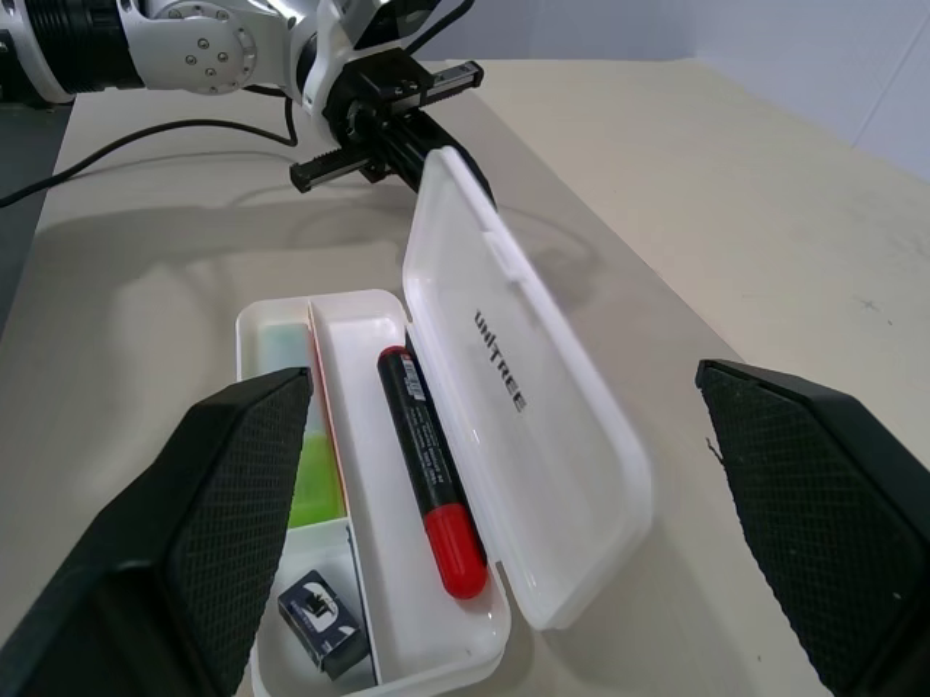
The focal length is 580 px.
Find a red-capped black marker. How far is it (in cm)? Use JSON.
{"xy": [457, 551], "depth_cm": 21.0}
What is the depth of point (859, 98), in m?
0.626
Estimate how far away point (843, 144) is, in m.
0.600
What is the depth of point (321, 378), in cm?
27.6
